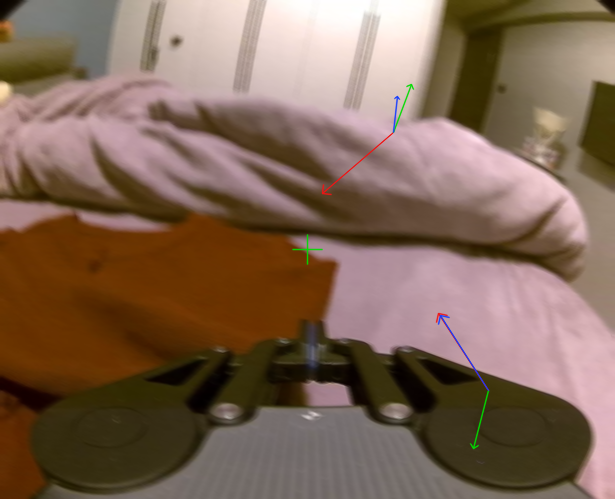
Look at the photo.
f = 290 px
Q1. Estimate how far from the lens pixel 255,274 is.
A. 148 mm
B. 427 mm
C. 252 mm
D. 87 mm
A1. C.

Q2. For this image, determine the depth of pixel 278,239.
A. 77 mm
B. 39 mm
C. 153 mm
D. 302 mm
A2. D.

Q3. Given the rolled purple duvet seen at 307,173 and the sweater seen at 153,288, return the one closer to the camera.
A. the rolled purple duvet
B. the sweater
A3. B.

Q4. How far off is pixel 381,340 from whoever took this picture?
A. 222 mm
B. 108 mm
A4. A.

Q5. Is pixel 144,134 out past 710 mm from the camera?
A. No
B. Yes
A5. A.

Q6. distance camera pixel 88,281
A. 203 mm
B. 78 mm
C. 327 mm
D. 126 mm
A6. A.

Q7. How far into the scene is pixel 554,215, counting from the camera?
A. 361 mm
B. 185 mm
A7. A.

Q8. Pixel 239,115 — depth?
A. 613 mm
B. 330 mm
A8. B.

